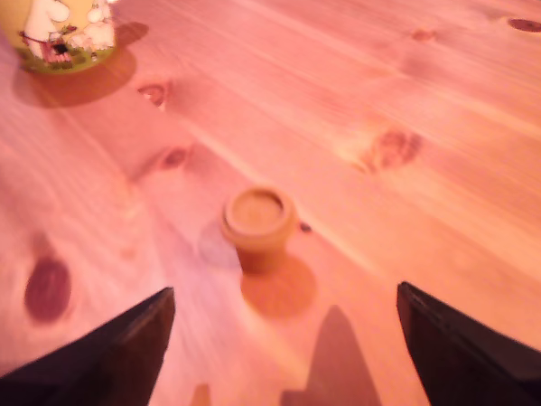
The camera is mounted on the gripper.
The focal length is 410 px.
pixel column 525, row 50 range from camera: 284 millimeters
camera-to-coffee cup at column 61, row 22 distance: 257 millimeters
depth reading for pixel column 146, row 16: 337 millimeters
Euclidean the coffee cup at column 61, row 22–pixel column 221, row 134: 129 millimeters
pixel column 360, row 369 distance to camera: 143 millimeters
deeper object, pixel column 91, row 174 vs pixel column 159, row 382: Pixel column 91, row 174
